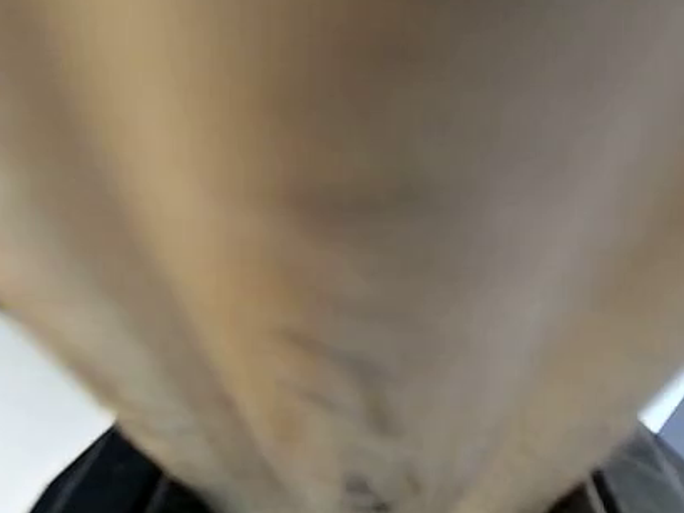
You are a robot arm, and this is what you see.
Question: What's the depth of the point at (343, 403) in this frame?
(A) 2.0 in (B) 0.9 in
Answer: (A)

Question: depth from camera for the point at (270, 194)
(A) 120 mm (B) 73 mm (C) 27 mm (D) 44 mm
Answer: (D)

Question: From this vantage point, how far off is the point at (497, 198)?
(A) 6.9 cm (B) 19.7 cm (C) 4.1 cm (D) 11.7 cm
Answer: (C)

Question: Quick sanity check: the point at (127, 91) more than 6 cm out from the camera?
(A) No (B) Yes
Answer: (A)

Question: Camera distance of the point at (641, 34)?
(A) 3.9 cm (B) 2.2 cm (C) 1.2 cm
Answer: (A)

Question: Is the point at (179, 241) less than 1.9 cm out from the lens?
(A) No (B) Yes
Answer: (A)

